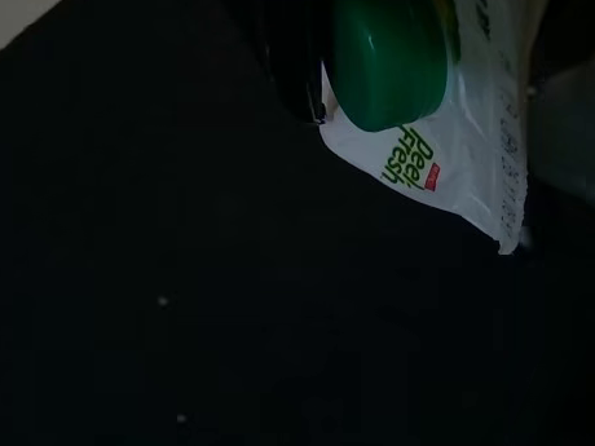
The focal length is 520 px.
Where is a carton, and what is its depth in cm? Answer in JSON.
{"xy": [467, 74], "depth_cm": 7.8}
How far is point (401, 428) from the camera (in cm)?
53.6
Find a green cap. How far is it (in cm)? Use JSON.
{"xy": [387, 43], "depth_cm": 7.6}
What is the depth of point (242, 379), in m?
0.58
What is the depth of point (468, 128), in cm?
8.9
